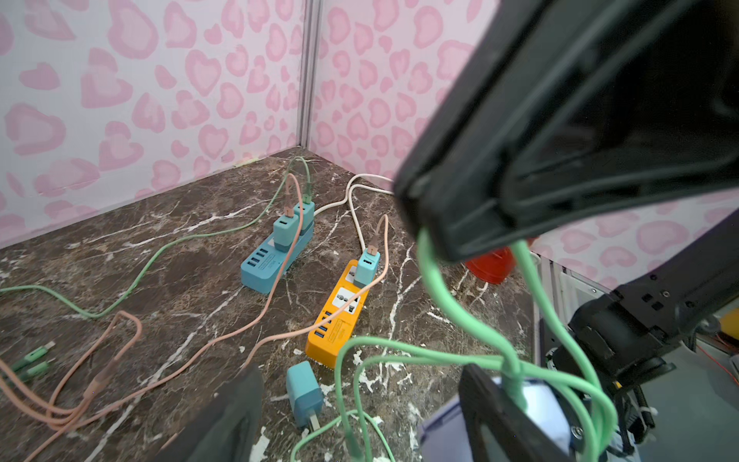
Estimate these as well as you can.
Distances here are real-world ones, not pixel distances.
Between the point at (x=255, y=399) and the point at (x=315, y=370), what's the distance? The distance is about 0.268 m.
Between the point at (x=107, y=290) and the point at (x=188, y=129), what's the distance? The distance is about 0.333 m.
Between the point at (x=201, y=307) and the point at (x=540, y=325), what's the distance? The distance is about 0.559 m.
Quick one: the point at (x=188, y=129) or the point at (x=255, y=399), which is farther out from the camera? The point at (x=188, y=129) is more distant.
